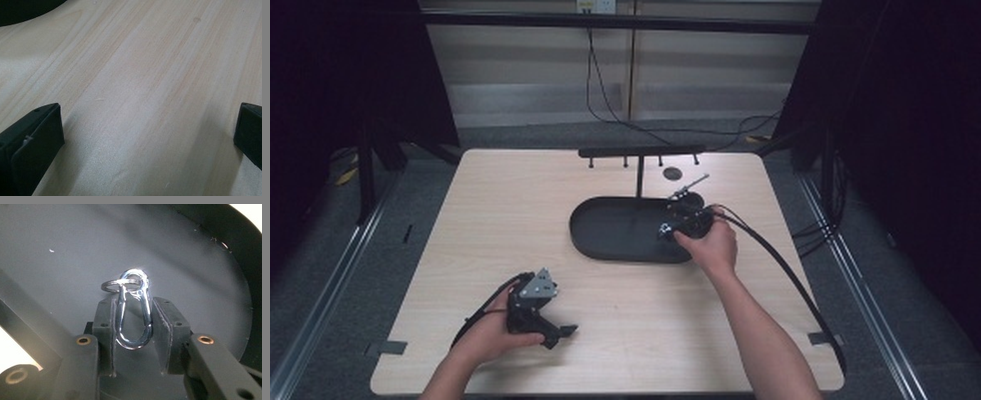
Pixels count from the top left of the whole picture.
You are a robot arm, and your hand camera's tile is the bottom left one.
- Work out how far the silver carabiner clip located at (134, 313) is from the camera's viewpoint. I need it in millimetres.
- 118 mm.
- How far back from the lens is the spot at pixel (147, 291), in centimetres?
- 11.4 cm.
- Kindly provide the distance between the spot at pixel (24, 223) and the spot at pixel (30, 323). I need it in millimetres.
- 87 mm.
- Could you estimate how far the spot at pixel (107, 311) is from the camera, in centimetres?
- 8.7 cm.
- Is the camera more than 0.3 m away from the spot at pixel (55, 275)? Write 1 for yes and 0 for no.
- 0
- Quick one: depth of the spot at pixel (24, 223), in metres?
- 0.145 m.
